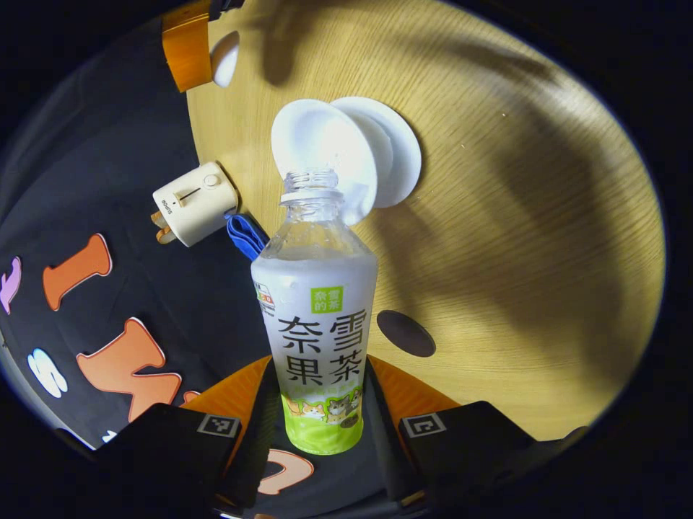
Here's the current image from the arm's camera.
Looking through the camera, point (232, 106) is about 236 millimetres away.
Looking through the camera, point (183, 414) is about 53 millimetres away.
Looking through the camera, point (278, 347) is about 97 millimetres away.
